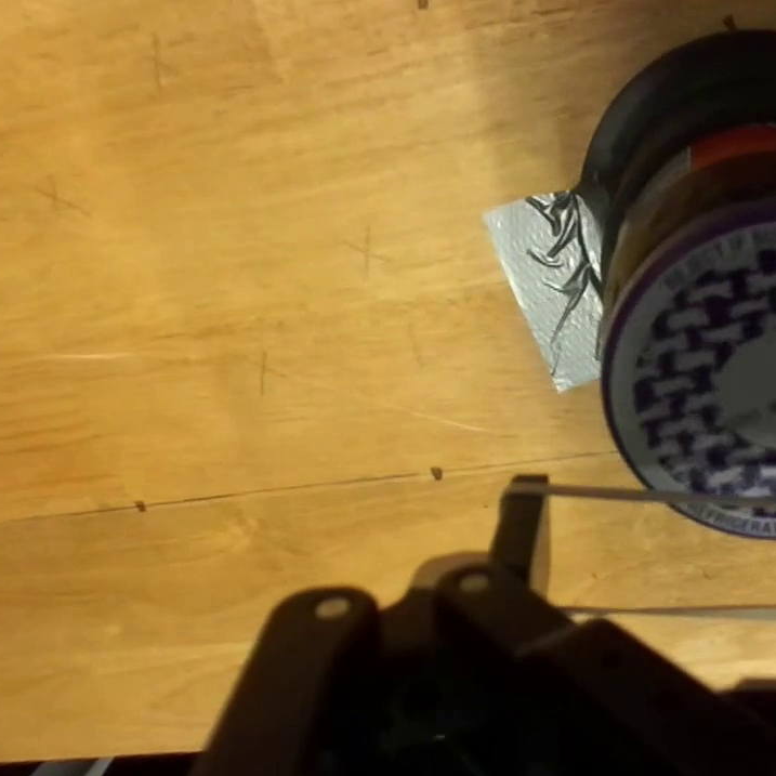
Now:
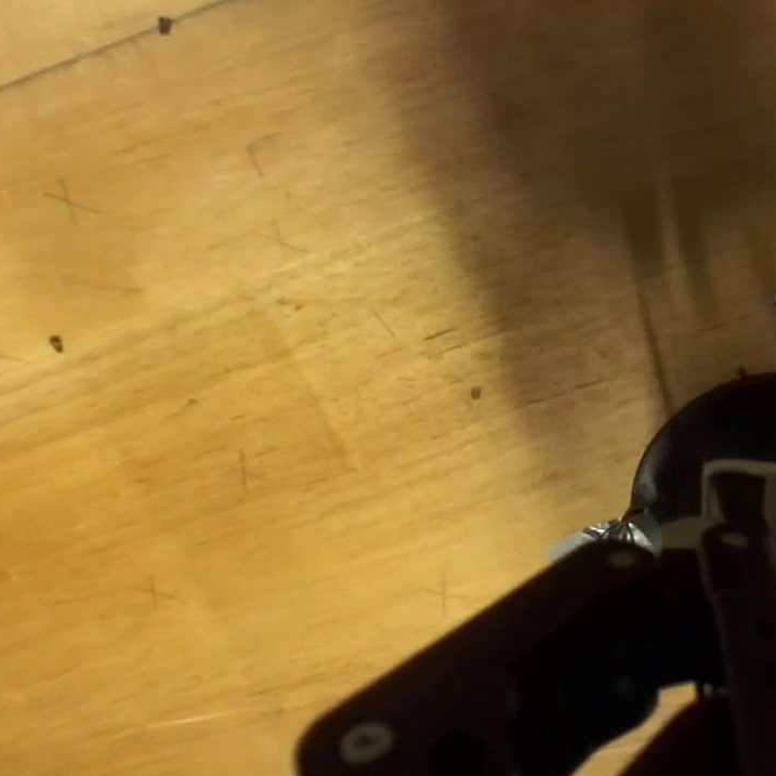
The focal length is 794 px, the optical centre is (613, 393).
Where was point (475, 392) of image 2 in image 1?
[422, 1]
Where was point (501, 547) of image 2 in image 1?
[434, 205]
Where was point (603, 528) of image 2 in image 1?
[548, 200]
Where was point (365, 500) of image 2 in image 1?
[289, 121]
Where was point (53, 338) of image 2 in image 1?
out of view
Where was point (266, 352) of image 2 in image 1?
out of view
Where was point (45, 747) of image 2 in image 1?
out of view
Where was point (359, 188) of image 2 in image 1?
out of view
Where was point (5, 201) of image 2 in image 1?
out of view
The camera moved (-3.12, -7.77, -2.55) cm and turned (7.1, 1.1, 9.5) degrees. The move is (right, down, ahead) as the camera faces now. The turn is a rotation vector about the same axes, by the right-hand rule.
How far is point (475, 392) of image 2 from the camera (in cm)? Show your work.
Match in image 1: (422, 1)
Lens distortion: small
With the camera's turn undone = (422, 1) rotated by (-7.1, -1.1, -9.5) degrees = (364, 150)
Disparity in y = 150 - 392 = -242 px
Pixels from centre = 150 - 393 = -243 px
Depth = (focal length × move down - pixels from centre × move ahead) / disparity = (794 × (-7.77) - (-243) × (-2.55)) / (-242) = (-6169.38 - 619.65) / (-242) = -6789.03 / (-242) = 28.1 cm
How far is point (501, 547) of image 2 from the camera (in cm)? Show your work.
Match in image 1: (434, 205)
Lens distortion: small
With the camera's turn undone = (434, 205) rotated by (-7.1, -1.1, -9.5) degrees = (401, 338)
Disparity in y = 338 - 547 = -209 px
Pixels from centre = 338 - 393 = -55 px
Depth = (focal length × move down - pixels from centre × move ahead) / disparity = (794 × (-7.77) - (-55) × (-2.55)) / (-209) = (-6169.38 - 140.25) / (-209) = -6309.63 / (-209) = 30.2 cm
